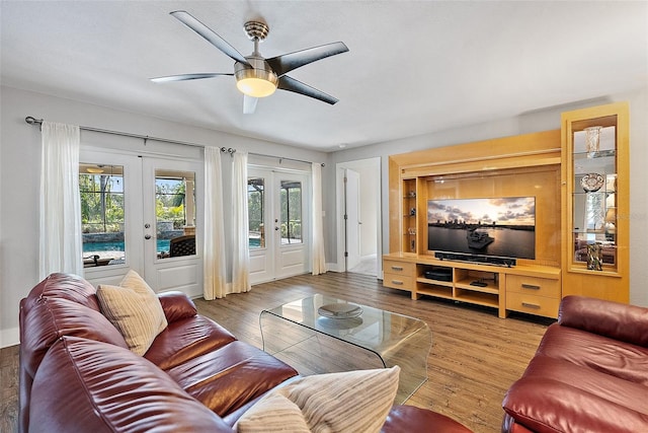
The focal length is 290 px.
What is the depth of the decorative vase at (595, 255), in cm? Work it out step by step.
Edge pixels: (594, 243), (594, 270)
Actual span ~ 27.8 cm
Apparent span = 270 - 243 = 27 px
Distance = focal length * actual span / apparent span = 290 * 27.8 / 27 = 298.6 cm
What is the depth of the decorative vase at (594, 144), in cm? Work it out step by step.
Edge pixels: (593, 126), (593, 158)
Actual span ~ 32.8 cm
Apparent span = 158 - 126 = 32 px
Distance = focal length * actual span / apparent span = 290 * 32.8 / 32 = 297.2 cm
